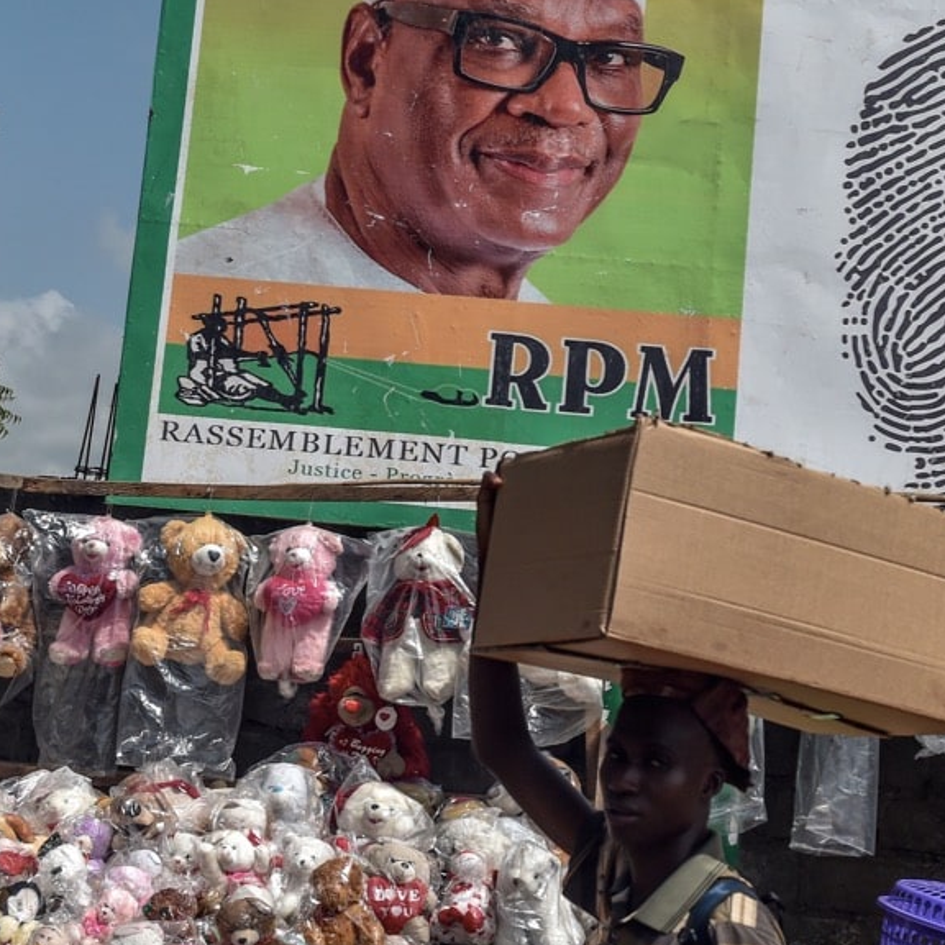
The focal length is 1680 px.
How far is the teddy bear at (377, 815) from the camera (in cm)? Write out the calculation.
Opposite edges: (334, 818), (432, 819)
Actual span ≈ 33.1 cm
Apparent span = √((432 − 334)² + (819 − 818)²) = 98 px
Depth = focal length × actual span / apparent span = 1680 × 33.1 / 98 = 567.4 cm
